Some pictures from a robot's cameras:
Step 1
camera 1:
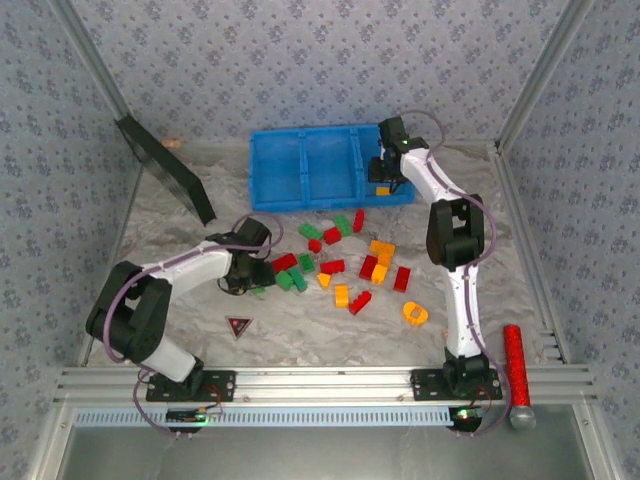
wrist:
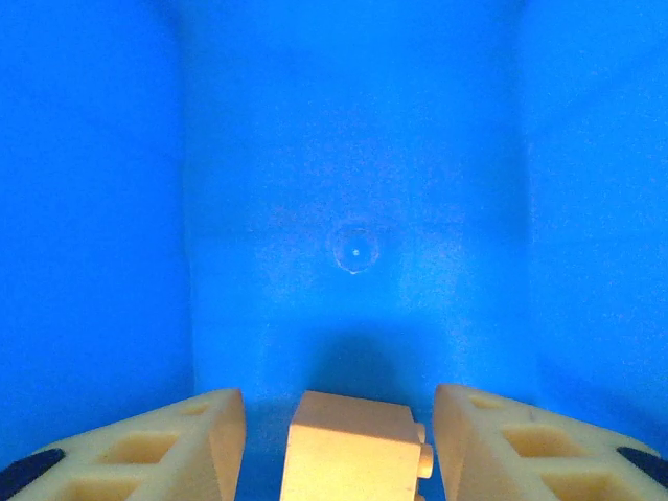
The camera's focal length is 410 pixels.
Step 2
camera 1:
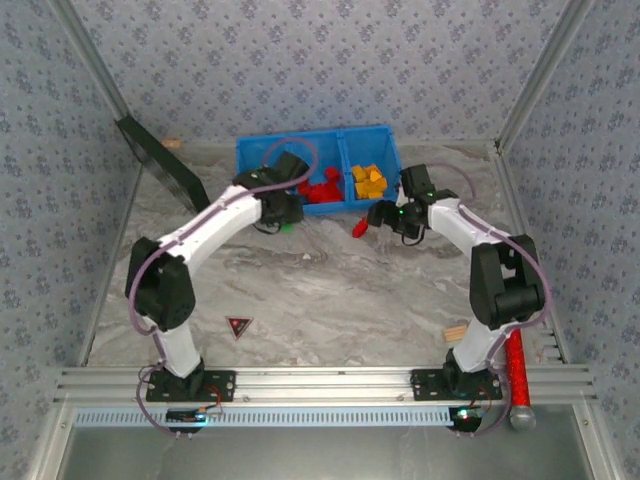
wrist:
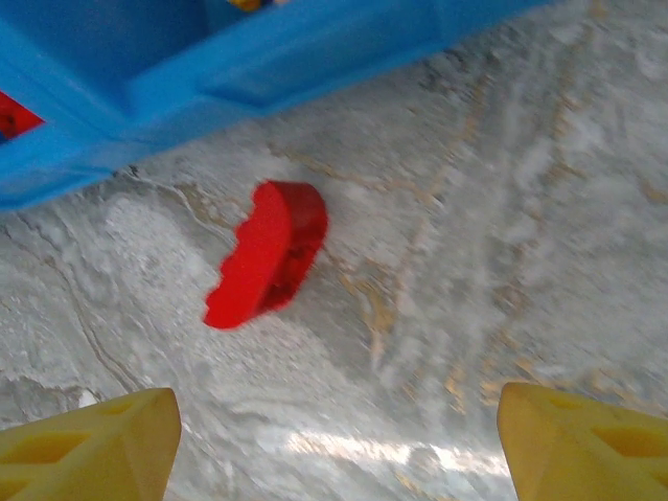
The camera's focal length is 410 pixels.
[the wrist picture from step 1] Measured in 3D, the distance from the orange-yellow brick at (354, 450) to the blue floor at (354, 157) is 9.7 centimeters.
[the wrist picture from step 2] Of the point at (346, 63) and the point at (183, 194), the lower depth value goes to the point at (346, 63).
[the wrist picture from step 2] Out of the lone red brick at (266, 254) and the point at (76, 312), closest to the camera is the lone red brick at (266, 254).
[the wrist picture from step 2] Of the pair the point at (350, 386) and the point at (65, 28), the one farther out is the point at (350, 386).
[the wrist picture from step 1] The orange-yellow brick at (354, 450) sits 11.3 centimeters from the camera.
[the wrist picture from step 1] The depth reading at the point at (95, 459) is 6.3 centimeters.
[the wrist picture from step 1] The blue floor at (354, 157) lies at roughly 14.9 centimeters from the camera.
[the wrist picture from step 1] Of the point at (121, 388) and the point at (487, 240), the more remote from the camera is the point at (487, 240).
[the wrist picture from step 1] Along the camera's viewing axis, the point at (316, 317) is 14.9 centimeters out.
